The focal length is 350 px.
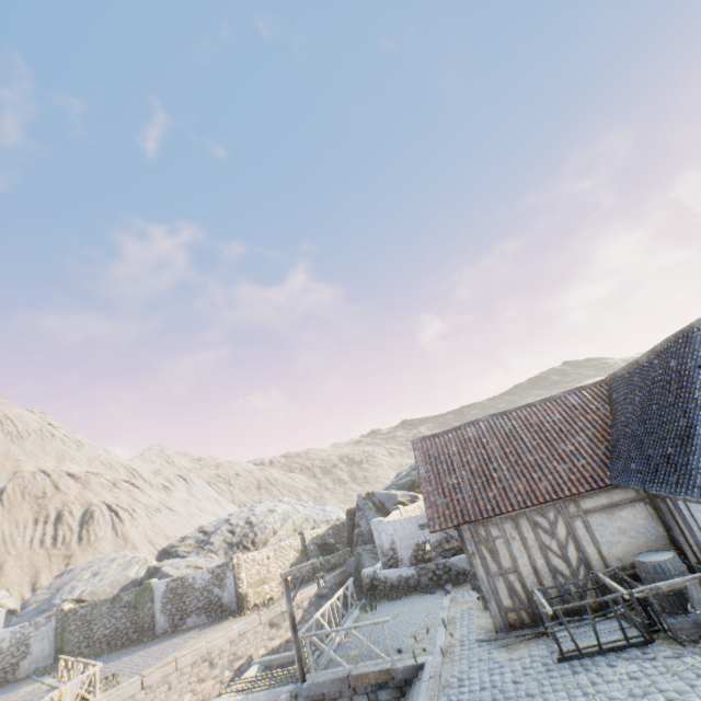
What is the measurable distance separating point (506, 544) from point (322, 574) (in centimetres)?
621

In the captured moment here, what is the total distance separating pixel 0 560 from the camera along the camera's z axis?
42031 millimetres

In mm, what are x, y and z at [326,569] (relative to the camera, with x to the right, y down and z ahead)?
(-1774, 16463, 26406)

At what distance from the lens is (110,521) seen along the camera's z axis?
51.2 metres

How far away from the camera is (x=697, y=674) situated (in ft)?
21.2

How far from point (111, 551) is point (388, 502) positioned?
42.5m

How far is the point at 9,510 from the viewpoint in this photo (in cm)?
5031

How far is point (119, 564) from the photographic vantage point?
29156 mm

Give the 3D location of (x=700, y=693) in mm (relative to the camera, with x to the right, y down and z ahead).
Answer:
(6014, 5901, 6023)

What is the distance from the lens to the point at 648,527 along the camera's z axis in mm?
9570

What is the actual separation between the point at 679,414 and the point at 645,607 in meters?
4.66

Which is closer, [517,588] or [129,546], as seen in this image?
[517,588]

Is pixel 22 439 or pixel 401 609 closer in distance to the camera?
pixel 401 609

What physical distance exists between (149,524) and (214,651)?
4723 centimetres

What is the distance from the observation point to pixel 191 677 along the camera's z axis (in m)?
16.4

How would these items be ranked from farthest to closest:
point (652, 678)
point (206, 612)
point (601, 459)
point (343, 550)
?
point (343, 550)
point (206, 612)
point (601, 459)
point (652, 678)

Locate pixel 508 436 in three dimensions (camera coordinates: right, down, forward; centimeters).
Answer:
(583, 317, 1291)

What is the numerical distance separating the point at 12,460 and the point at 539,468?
86246 mm

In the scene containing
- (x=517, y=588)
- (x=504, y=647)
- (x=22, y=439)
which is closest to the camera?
(x=504, y=647)

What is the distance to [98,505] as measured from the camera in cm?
5372

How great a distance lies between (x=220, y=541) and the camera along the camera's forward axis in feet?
103

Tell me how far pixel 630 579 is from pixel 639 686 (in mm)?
2434

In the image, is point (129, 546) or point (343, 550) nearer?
point (343, 550)
